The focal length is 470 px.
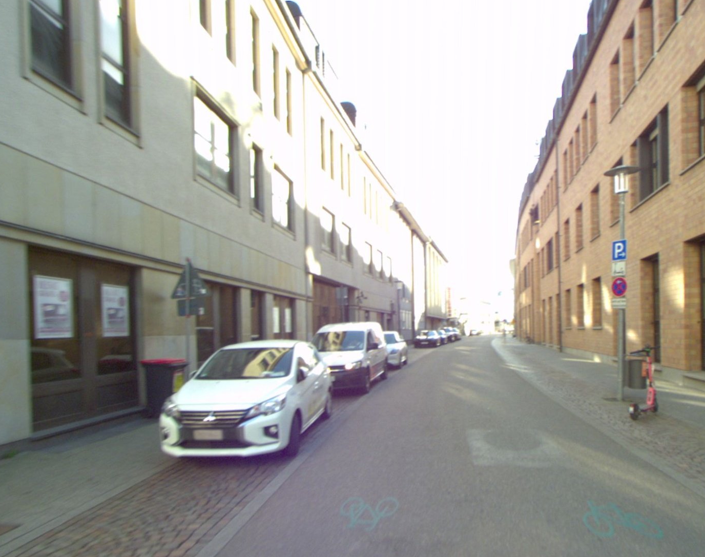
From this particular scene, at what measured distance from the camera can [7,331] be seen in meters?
6.03

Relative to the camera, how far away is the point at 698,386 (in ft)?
33.4

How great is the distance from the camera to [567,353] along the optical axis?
25018mm

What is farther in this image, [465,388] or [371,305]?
[371,305]

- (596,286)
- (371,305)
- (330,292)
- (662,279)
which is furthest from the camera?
(371,305)

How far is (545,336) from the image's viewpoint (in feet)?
111

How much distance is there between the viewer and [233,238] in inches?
495

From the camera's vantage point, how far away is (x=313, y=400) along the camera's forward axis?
7060mm

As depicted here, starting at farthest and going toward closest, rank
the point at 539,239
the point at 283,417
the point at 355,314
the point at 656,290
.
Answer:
the point at 539,239 > the point at 355,314 > the point at 656,290 > the point at 283,417

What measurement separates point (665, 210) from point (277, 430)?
11996 millimetres

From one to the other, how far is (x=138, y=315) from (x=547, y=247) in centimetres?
2960

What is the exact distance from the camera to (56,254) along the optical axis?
686cm

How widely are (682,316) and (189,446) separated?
11643 mm

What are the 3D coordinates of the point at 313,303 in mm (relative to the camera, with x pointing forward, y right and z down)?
(19468, -1565, 1123)

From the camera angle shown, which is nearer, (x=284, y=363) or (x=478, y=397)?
(x=284, y=363)

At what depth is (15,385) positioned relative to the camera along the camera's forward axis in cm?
603

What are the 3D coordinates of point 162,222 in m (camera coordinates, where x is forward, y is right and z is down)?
(9.47, -3.66, -1.03)

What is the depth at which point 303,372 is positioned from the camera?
7262 mm

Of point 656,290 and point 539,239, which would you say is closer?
point 656,290

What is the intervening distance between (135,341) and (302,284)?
389 inches

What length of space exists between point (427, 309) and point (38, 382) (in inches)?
1933

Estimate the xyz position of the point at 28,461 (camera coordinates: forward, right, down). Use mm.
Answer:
(6037, -4194, 2394)

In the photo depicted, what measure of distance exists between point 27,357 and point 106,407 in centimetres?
167
